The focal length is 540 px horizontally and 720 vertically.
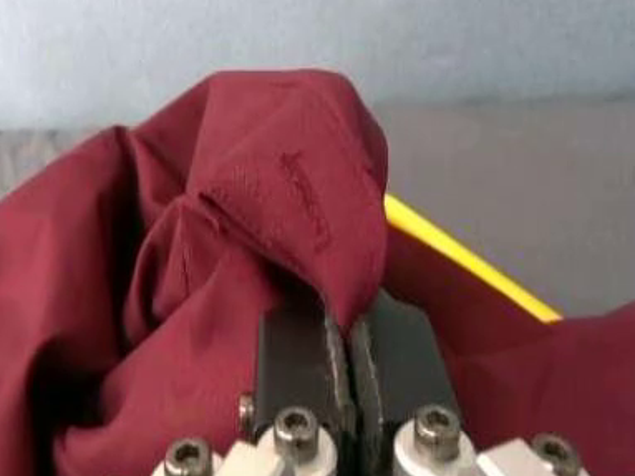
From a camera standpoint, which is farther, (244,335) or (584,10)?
(584,10)

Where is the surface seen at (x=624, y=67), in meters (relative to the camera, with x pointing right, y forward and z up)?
(0.209, 0.389, 0.086)

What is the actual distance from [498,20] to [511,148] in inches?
2.83

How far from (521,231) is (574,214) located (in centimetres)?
3.0

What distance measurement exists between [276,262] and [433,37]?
1.069 feet

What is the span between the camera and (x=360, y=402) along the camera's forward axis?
10.4 cm

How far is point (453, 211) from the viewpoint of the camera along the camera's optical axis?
1.121 ft

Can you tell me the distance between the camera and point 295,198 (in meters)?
0.12

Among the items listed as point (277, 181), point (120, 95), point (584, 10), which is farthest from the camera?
point (120, 95)

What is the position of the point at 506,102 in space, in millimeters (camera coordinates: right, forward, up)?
(139, 416, 75)

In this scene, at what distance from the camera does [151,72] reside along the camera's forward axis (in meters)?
0.52

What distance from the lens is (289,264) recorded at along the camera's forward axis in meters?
0.12

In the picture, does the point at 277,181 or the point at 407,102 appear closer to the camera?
the point at 277,181

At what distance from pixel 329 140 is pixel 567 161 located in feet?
0.91

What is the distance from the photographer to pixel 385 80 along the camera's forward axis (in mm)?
448

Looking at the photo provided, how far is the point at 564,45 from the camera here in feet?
1.29

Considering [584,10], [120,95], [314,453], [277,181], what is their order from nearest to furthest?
1. [314,453]
2. [277,181]
3. [584,10]
4. [120,95]

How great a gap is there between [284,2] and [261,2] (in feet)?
0.07

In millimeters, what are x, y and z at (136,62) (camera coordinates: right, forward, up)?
(-175, 519, 126)

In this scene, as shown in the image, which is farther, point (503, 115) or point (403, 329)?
point (503, 115)

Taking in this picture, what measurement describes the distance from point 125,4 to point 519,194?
362 mm

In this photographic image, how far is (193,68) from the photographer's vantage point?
1.651ft

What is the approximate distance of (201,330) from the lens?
135mm
